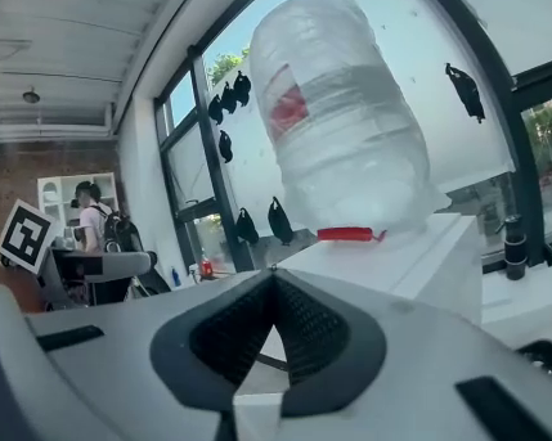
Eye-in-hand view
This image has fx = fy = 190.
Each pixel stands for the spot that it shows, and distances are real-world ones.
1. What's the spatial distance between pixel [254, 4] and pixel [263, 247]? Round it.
190 cm
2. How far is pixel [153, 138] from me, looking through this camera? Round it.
194 cm
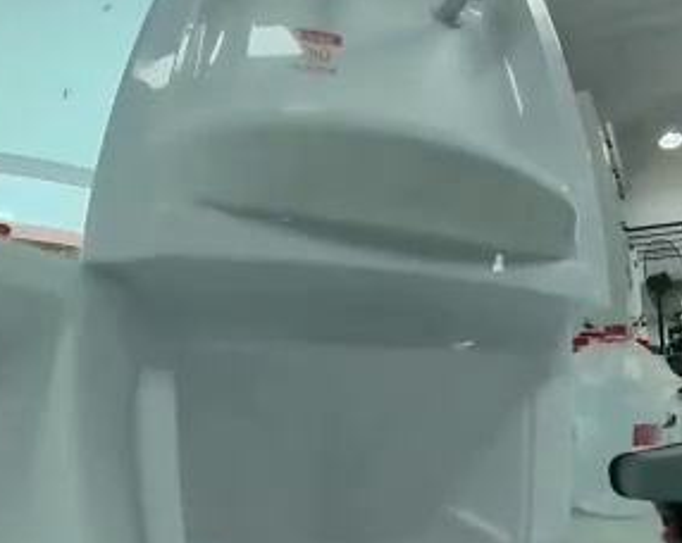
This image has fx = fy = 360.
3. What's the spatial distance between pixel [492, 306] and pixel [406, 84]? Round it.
16 cm
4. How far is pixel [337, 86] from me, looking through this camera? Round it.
23 cm
